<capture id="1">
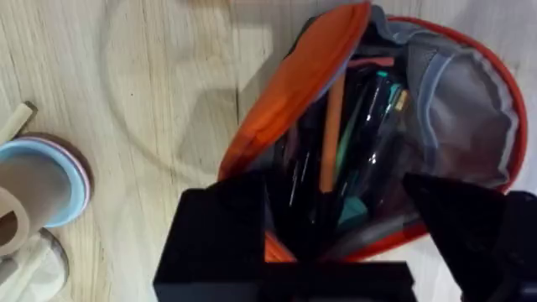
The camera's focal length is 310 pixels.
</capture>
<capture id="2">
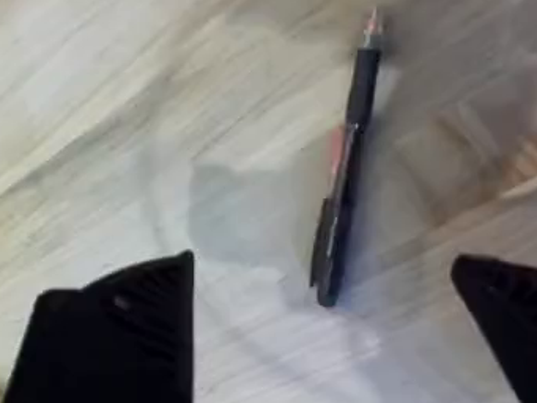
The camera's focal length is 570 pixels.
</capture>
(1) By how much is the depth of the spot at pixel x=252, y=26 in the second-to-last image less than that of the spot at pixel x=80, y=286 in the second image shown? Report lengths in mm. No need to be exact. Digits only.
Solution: 112
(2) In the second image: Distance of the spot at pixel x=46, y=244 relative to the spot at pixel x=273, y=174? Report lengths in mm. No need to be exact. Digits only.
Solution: 144
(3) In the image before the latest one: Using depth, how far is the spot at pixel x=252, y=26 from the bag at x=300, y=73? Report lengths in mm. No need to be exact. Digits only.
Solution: 74
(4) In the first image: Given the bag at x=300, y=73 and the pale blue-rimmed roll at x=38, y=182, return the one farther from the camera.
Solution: pale blue-rimmed roll
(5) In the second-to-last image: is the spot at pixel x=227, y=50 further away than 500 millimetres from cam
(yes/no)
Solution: No
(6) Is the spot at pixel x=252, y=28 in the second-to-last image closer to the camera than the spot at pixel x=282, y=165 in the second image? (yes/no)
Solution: Yes
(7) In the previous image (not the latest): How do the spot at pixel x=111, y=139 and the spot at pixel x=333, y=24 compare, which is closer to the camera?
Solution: spot at pixel x=333, y=24
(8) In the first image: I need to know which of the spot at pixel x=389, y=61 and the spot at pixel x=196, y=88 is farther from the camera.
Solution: spot at pixel x=196, y=88
